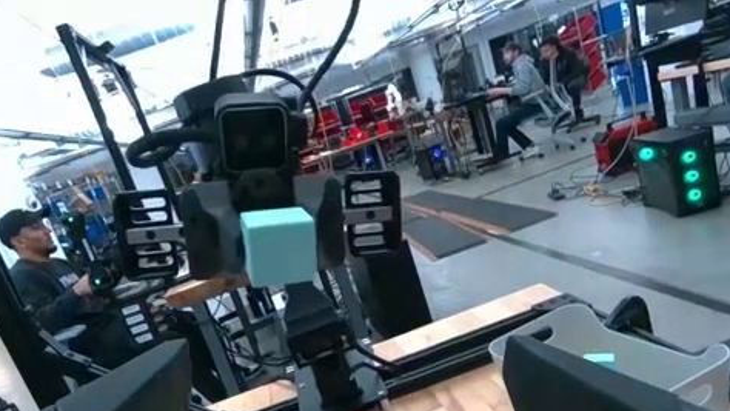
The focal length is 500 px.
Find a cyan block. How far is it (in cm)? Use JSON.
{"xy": [279, 228], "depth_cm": 23.7}
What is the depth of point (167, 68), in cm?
462.6
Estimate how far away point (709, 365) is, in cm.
45.1
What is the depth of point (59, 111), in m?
4.31
